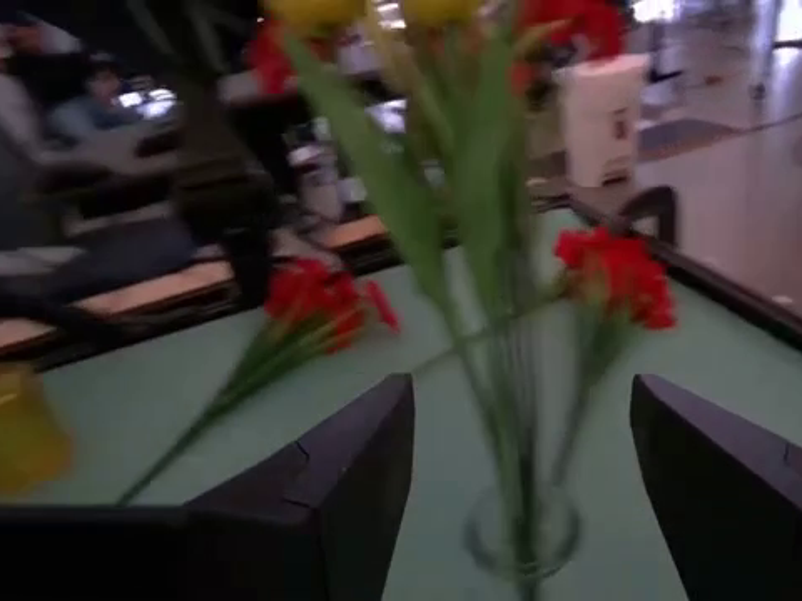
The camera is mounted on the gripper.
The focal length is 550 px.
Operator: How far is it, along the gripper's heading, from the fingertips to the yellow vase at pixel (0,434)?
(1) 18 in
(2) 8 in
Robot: (2) 8 in
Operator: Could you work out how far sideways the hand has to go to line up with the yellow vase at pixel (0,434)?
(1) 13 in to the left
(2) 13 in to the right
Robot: (1) 13 in to the left
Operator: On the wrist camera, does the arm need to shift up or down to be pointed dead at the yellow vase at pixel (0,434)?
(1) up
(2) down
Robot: (2) down
